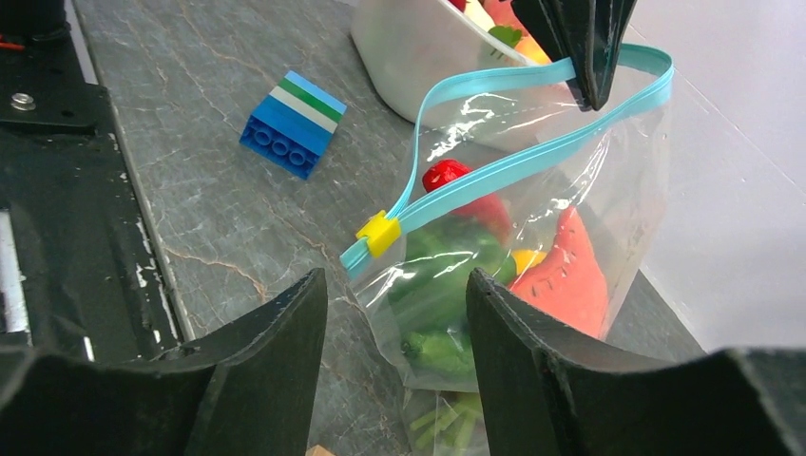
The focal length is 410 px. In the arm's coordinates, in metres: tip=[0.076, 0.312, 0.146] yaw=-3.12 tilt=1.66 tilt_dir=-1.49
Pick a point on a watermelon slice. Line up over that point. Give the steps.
Watermelon slice: at (561, 285)
Where the gripper would land: (265, 405)
Offset right in the image ≈ 0.120 m
Offset up in the image ≈ 0.053 m
Image right, in the arm's axes = (cos(yaw), sin(yaw)) = (cos(-3.12), sin(-3.12)) = (-1.000, -0.022)
Image up, in the arm's axes = (-sin(yaw), cos(yaw)) = (0.022, -1.000)
Move = offset right · image right + offset up · image up = 0.120 · (-1.000, -0.022) + 0.053 · (0.022, -1.000) = (-0.119, -0.056) m
Target = tip + move = (0.076, 0.312) + (-0.119, -0.056) = (-0.043, 0.256) m
Distance to move = √((-0.119)² + (-0.056)²) = 0.132 m
Already lined up (within 0.02 m)? 0.132 ≥ 0.02, so no
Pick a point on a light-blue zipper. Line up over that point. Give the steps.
Light-blue zipper: at (647, 59)
Where the gripper would land: (265, 405)
Offset right in the image ≈ 0.101 m
Offset up in the image ≈ 0.130 m
Image right, in the arm's axes = (cos(yaw), sin(yaw)) = (cos(-3.12), sin(-3.12)) = (-1.000, -0.022)
Image up, in the arm's axes = (-sin(yaw), cos(yaw)) = (0.022, -1.000)
Move = offset right · image right + offset up · image up = 0.101 · (-1.000, -0.022) + 0.130 · (0.022, -1.000) = (-0.098, -0.132) m
Target = tip + move = (0.076, 0.312) + (-0.098, -0.132) = (-0.022, 0.180) m
Distance to move = √((-0.098)² + (-0.132)²) = 0.164 m
Already lined up (within 0.02 m)? 0.164 ≥ 0.02, so no
